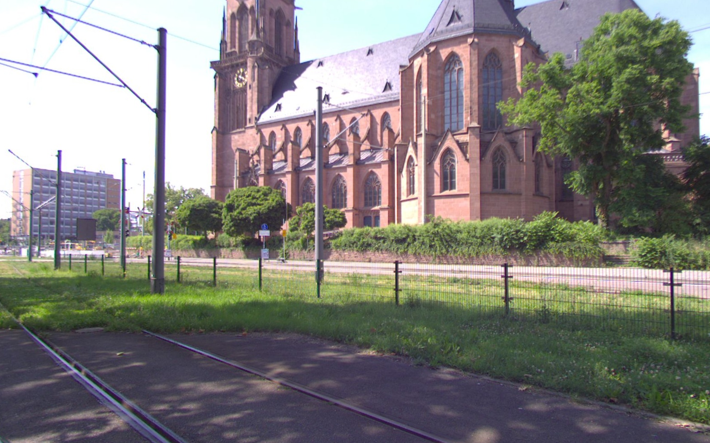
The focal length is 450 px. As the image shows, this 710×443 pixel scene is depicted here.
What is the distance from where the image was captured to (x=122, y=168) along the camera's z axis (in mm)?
30787

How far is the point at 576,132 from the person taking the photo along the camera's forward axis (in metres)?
30.4

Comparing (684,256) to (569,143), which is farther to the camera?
(569,143)

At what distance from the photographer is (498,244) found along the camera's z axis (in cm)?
3116

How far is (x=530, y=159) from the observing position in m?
40.1

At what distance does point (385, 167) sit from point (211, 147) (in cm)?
3696

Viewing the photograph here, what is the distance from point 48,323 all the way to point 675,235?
29.9 m

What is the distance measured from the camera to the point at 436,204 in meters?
41.4

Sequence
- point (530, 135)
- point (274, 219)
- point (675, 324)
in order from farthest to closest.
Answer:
point (274, 219), point (530, 135), point (675, 324)

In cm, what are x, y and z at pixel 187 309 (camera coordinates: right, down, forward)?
(-344, 177, 930)

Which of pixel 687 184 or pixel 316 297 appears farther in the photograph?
pixel 687 184

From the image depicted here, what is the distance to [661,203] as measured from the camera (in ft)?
101

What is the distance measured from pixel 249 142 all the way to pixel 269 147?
13.7 ft

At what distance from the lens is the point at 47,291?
15.0 metres

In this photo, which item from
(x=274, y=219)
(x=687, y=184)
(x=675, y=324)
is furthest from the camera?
(x=274, y=219)

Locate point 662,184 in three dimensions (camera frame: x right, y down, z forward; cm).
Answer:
(2291, -267, 3299)

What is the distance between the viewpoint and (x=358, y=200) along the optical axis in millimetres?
58348

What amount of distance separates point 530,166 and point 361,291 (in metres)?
30.7

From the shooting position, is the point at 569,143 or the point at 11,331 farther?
the point at 569,143

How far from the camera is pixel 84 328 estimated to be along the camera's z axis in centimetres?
831

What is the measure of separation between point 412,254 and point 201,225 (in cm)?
3114

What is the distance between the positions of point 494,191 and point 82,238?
57.1 metres

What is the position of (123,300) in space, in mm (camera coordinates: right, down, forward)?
(-5964, 1987, 11726)
